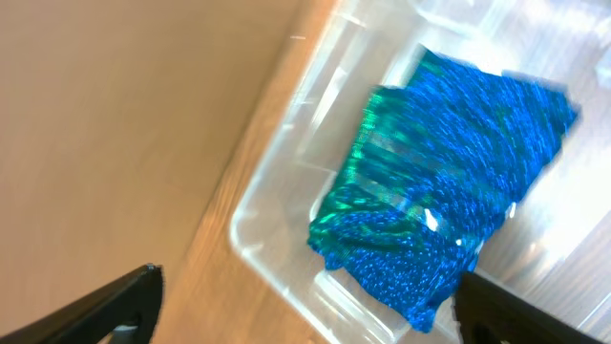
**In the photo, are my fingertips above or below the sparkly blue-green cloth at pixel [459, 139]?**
In the photo, the fingertips are below the sparkly blue-green cloth at pixel [459, 139].

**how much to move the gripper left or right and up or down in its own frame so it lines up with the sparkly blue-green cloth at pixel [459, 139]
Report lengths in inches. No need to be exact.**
The gripper should go 5 in right and 1 in down.

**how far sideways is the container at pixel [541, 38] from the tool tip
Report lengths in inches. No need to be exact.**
Close to 9 in right.

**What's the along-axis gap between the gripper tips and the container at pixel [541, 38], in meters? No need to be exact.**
The container at pixel [541, 38]: 0.25 m.

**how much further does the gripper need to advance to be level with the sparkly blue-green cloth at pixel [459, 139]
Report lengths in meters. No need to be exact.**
About 0.20 m along the axis.

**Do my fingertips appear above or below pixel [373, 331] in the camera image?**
The fingertips appear above pixel [373, 331] in the camera image.

